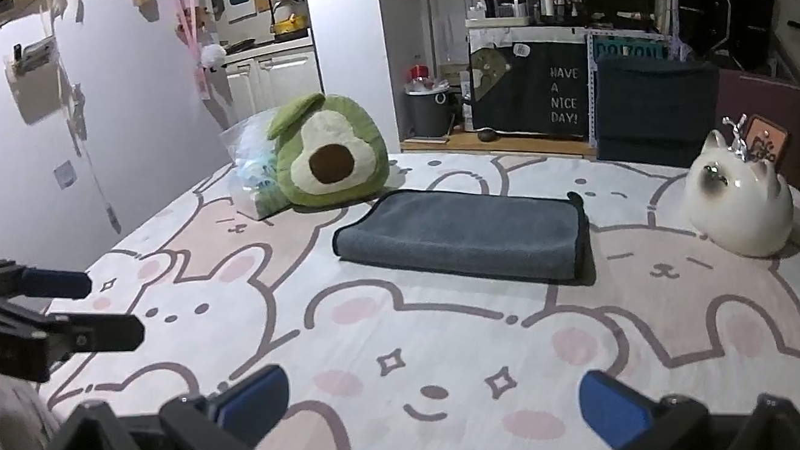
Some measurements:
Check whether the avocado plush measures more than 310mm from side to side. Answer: No
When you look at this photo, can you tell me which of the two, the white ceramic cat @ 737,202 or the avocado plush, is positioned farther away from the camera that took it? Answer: The avocado plush
